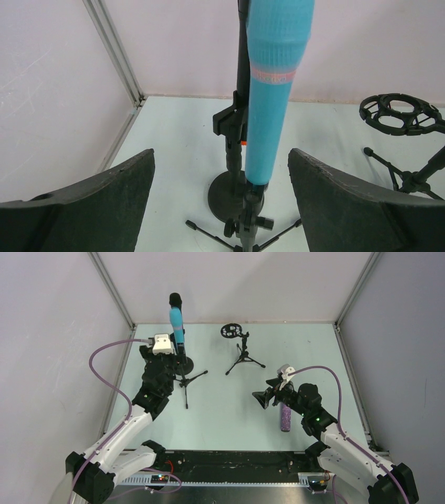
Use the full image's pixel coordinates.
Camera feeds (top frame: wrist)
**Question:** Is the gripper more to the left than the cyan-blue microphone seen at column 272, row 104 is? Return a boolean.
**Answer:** True

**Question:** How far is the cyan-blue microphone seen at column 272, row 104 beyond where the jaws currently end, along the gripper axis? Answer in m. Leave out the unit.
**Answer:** 0.056

